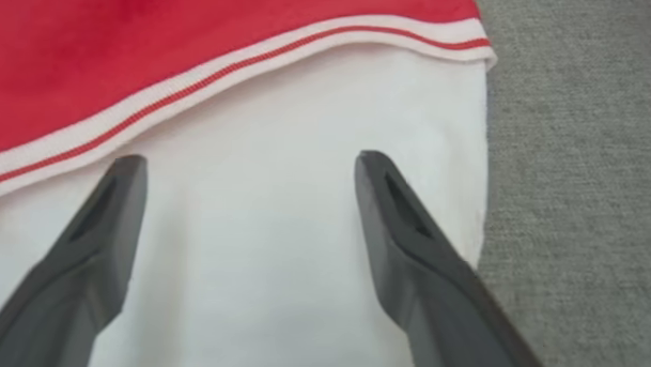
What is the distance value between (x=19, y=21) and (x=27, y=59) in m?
0.013

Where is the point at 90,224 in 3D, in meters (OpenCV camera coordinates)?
(-0.041, 0.007, 0.088)

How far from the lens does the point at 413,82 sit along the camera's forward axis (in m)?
0.159

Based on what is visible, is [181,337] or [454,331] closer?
[454,331]

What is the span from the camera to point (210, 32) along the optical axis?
0.162 metres

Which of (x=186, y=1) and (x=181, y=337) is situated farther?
(x=186, y=1)

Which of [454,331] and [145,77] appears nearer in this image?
[454,331]

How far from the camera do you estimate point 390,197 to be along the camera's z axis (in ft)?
0.321

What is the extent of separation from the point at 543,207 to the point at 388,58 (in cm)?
6.3

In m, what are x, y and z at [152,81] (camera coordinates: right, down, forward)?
(-0.053, -0.031, 0.152)

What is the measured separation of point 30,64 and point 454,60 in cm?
13.0

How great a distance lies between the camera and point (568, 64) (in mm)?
167

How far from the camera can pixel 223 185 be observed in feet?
0.470

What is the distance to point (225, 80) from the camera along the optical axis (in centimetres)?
15.0

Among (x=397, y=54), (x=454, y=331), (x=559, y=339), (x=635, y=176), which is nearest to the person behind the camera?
(x=454, y=331)

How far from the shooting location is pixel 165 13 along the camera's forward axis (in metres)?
0.166

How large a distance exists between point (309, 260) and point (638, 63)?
120 mm

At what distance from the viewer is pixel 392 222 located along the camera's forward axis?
0.092 meters

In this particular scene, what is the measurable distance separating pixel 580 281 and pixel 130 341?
0.106 meters

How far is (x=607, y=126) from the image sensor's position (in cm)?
15.2

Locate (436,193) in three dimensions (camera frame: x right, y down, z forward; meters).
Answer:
(0.029, 0.002, 0.140)

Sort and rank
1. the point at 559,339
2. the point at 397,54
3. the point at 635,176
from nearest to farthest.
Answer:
1. the point at 559,339
2. the point at 635,176
3. the point at 397,54

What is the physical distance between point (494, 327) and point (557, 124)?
0.317 feet
